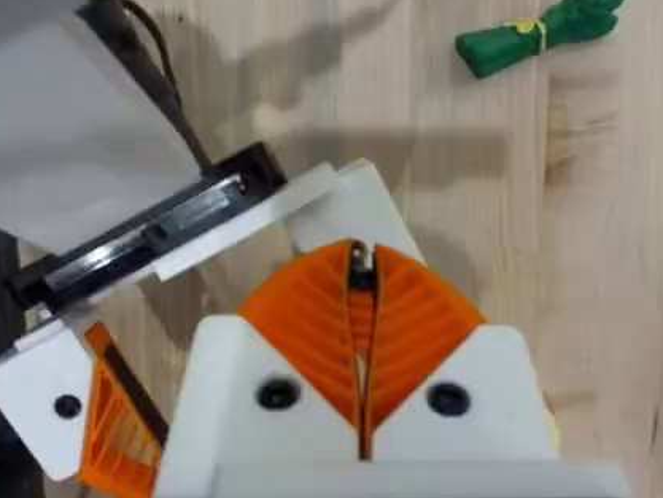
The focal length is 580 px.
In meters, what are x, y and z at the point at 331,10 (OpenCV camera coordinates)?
(0.000, -0.154, 0.373)

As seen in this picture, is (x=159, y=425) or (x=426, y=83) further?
(x=426, y=83)

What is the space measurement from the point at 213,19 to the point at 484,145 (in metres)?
0.195

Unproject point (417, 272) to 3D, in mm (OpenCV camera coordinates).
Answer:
(26, 7, 176)

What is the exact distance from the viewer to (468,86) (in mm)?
381

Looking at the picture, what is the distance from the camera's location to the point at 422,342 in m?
0.154

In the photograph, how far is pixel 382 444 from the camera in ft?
0.390

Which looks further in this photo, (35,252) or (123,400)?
(35,252)

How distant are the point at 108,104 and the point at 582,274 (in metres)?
0.345

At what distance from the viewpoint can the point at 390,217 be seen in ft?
0.726

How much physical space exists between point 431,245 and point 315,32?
16.1 cm

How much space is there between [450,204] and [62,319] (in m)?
0.256

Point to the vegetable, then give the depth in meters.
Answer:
(541, 31), 0.355 meters

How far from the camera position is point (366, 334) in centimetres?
16.6

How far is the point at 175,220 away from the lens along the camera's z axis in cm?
20.4

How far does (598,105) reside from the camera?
0.382 meters

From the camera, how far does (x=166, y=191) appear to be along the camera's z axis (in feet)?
0.650

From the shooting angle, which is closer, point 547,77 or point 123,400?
point 123,400
